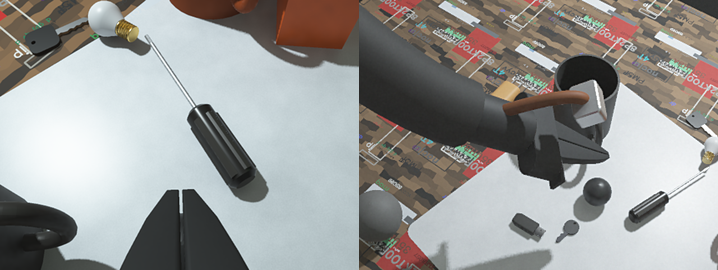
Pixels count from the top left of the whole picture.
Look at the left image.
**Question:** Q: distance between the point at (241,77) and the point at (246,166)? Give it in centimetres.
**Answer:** 8.5

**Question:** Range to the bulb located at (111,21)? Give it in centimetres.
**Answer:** 27.1

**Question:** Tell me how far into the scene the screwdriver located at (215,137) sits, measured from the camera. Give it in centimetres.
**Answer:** 22.1

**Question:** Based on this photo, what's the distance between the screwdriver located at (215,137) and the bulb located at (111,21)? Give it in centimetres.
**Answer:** 13.0

